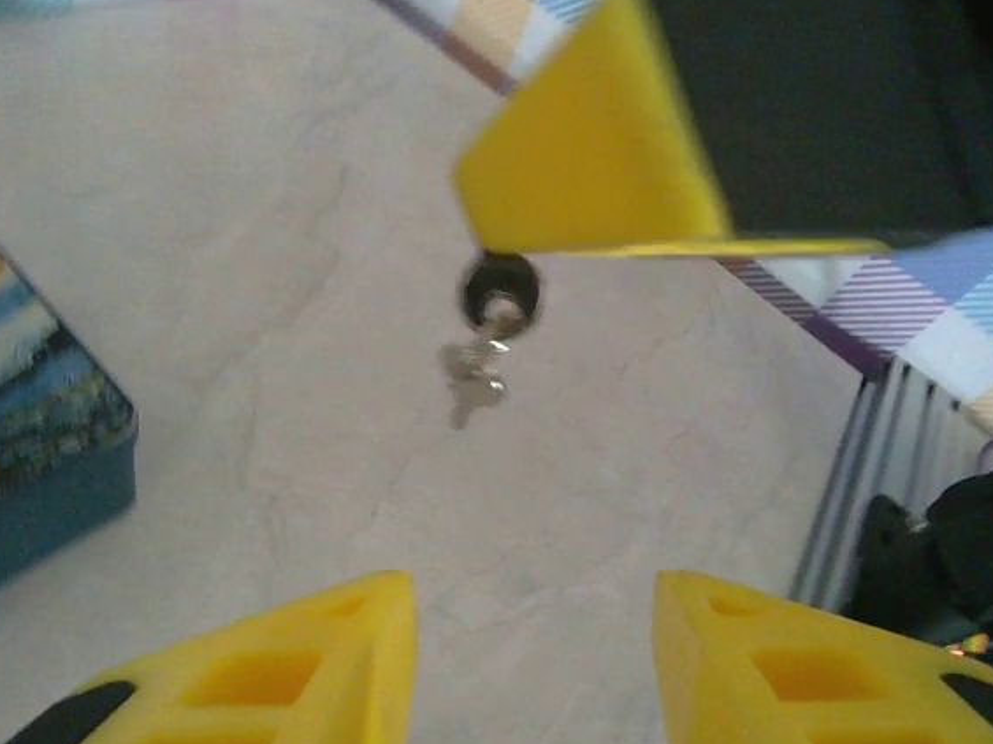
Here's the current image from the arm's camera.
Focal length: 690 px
The lateral shift required before the jaws line up with the black-headed key at <503, 289> is 5 millimetres to the left.
In the wrist camera frame, the gripper points at the black-headed key at <503, 289> by going up.
Counting only the direction the gripper points, the black-headed key at <503, 289> is ahead of the jaw tips by 34 millimetres.
